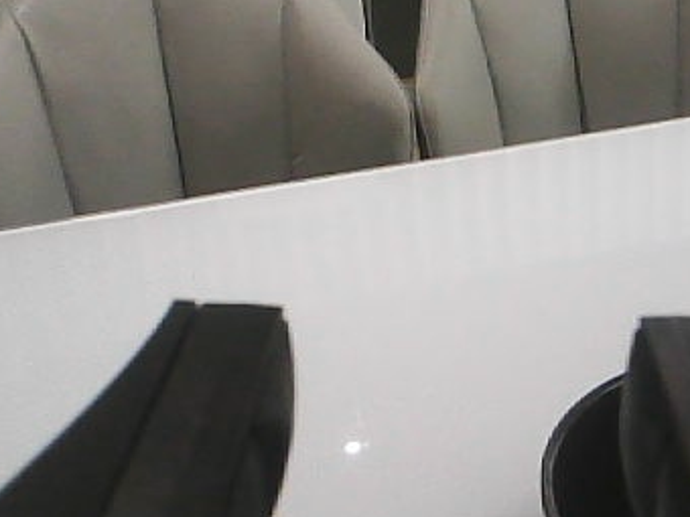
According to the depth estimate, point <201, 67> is 1131 millimeters from the camera.
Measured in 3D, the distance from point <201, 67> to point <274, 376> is 1065 millimeters.
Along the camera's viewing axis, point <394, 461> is 529 millimeters out.
